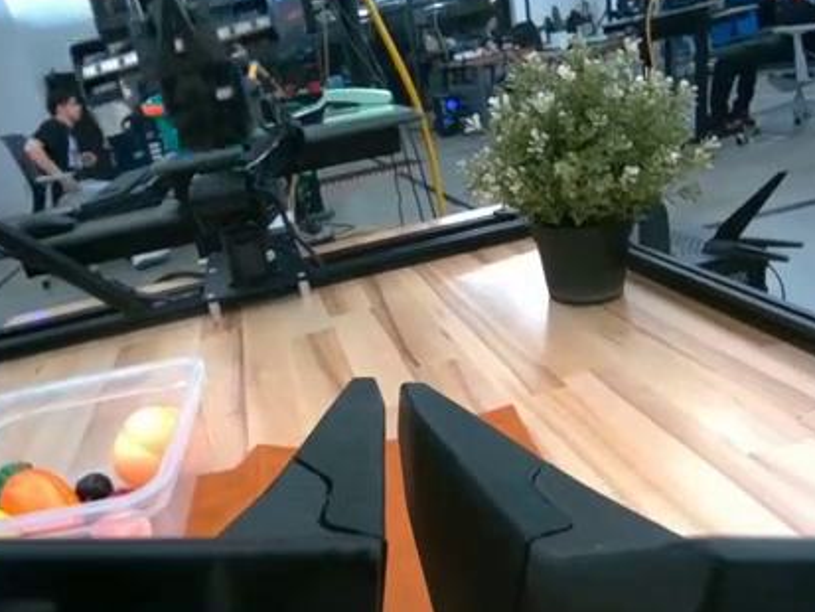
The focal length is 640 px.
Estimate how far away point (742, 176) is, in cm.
373.7
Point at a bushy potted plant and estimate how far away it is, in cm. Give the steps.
Location: (589, 154)
Endpoints: (494, 99), (645, 210)
Size in pixels = √((645 - 494)² + (210 - 99)²) = 187 px
True size ≈ 15.0 cm
Distance = focal length · true size / size in pixels = 640 · 15.0 / 187 = 51.3 cm
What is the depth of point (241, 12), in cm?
57.1
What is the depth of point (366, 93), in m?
1.15
